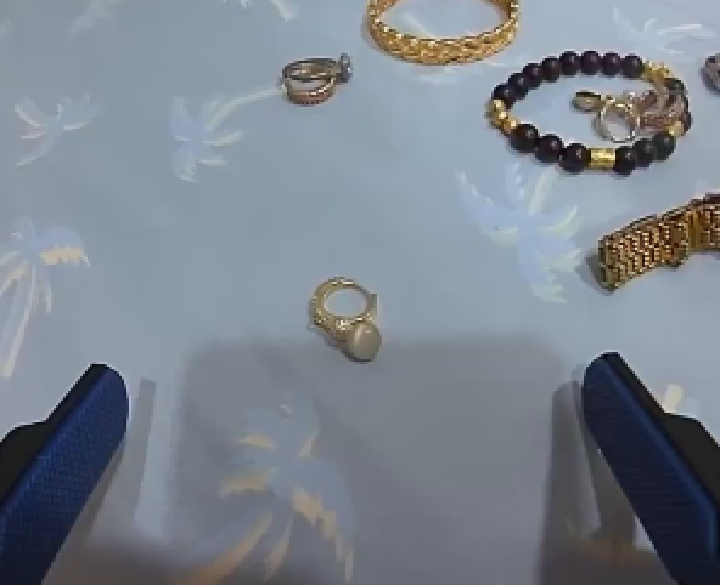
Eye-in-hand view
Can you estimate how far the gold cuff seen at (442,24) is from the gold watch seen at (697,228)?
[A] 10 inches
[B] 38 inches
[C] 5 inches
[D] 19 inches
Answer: [C] 5 inches
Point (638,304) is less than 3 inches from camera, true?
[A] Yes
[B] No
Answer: [B] No
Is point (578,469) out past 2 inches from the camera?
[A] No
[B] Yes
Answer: [B] Yes
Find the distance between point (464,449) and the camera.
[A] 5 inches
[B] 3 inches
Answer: [A] 5 inches
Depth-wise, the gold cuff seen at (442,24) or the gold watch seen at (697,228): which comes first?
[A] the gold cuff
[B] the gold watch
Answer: [B] the gold watch
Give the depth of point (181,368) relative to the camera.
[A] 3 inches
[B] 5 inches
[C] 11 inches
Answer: [B] 5 inches
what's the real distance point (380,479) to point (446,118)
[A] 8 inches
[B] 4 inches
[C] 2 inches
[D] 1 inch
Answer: [B] 4 inches
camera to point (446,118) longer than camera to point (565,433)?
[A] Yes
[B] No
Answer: [A] Yes
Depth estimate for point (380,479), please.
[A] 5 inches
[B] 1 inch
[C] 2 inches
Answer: [A] 5 inches
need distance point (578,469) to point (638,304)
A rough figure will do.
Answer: 2 inches
